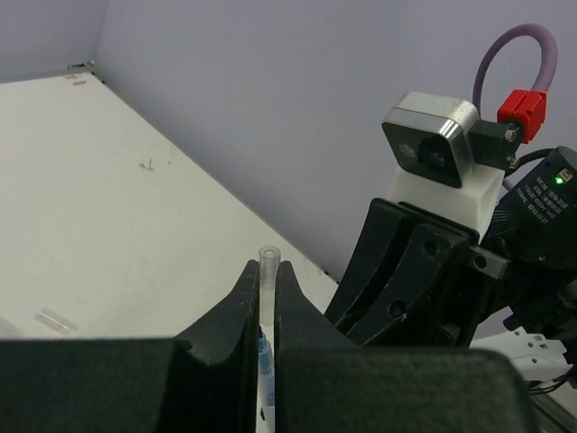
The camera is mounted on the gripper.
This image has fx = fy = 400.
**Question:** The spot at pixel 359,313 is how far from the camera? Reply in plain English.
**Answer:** The distance between the lens and the spot at pixel 359,313 is 20.2 centimeters.

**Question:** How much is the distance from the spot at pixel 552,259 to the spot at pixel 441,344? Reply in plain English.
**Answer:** The distance separating the spot at pixel 552,259 and the spot at pixel 441,344 is roughly 9.5 centimeters.

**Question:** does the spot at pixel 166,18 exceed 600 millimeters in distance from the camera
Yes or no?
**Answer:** Yes.

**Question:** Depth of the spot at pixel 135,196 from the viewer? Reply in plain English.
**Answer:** The camera is separated from the spot at pixel 135,196 by 63.7 centimeters.

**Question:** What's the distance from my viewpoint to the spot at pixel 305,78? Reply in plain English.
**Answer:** The distance from the camera to the spot at pixel 305,78 is 66.8 centimeters.

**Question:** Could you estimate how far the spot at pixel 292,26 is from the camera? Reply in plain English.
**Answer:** The spot at pixel 292,26 lies at roughly 64.4 centimeters from the camera.

